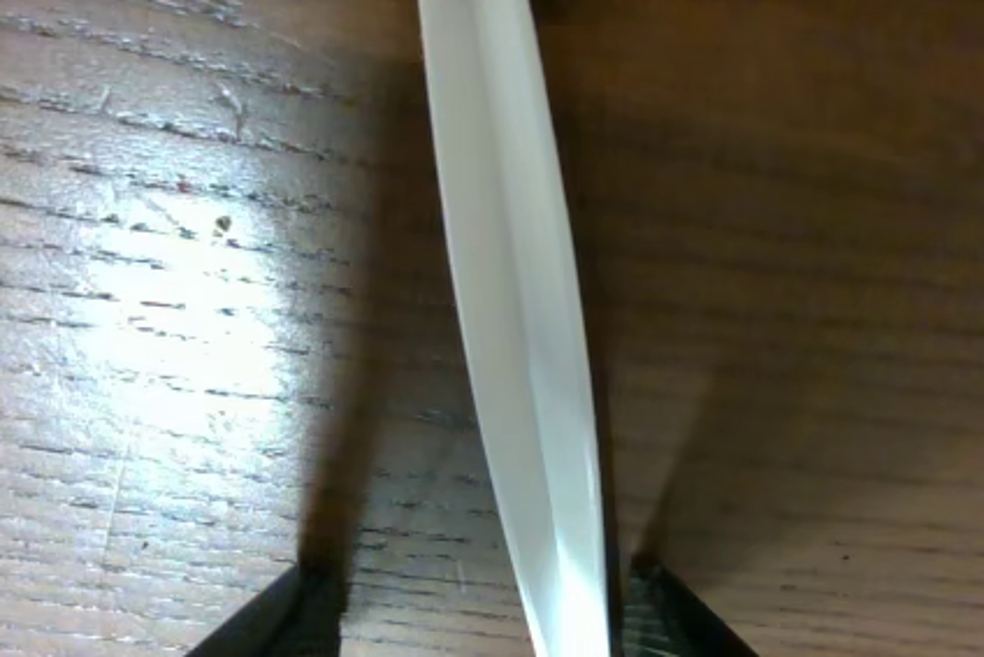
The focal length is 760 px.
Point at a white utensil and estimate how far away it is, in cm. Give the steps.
Location: (511, 249)
Endpoints: (470, 370), (582, 351)
Size in pixels = √((582 - 470)² + (370 - 351)²) = 114 px
True size ≈ 1.1 cm
Distance from the camera = focal length × true size / size in pixels = 760 × 1.1 / 114 = 7.3 cm
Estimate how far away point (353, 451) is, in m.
0.084
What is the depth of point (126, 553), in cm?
9.3
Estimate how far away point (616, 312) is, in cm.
7.5
